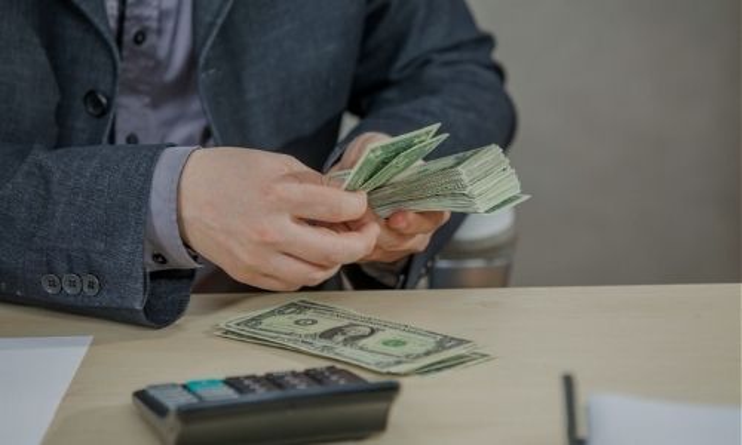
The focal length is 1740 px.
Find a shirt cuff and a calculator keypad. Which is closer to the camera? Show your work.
Shirt cuff: pixel (166, 215), depth: about 107.1 cm
Calculator keypad: pixel (250, 386), depth: about 87.0 cm
Depths: 87.0 < 107.1
Closer: calculator keypad
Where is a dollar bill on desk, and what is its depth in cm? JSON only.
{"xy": [352, 338], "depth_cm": 100.6}
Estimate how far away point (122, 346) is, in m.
1.028
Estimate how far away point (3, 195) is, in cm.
110.6
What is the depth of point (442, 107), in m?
1.336
